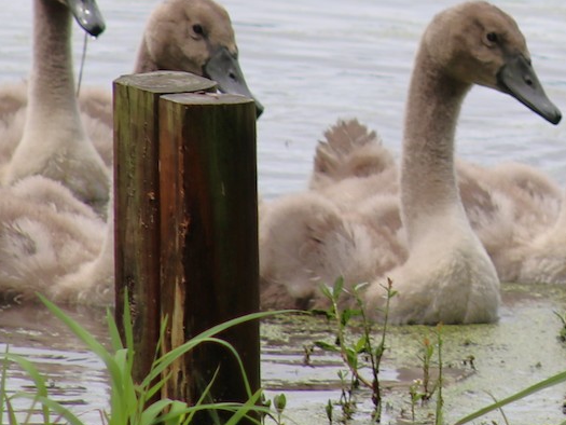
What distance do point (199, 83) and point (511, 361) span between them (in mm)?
3449

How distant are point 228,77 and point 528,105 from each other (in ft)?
3.82

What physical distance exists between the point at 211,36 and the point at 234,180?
190 inches

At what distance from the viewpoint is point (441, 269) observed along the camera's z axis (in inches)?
575

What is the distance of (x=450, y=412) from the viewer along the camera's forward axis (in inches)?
490

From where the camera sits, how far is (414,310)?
14641 millimetres

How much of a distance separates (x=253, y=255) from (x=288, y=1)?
1688 cm

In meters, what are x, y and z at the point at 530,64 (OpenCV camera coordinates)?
(0.91, -0.55, 14.83)

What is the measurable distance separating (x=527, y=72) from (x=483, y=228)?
1774mm

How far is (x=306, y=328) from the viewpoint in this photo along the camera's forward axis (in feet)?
47.3

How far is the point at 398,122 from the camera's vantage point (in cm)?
2134

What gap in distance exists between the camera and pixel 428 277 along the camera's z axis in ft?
47.9

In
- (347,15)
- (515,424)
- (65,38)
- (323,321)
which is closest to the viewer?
(515,424)

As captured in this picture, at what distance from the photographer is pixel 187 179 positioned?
10150 millimetres

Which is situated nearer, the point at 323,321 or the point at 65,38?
the point at 323,321

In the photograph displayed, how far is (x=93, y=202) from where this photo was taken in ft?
56.8

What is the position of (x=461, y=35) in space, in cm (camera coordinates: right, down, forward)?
(66, -65, 1485)

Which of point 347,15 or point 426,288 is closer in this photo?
point 426,288

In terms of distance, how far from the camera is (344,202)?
53.8ft

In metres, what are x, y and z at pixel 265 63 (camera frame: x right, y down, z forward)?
(-0.10, -0.87, 23.46)

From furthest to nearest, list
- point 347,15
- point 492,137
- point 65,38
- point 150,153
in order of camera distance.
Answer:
point 347,15, point 492,137, point 65,38, point 150,153

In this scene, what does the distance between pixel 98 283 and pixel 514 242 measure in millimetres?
2926

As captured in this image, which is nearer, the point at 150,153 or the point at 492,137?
the point at 150,153
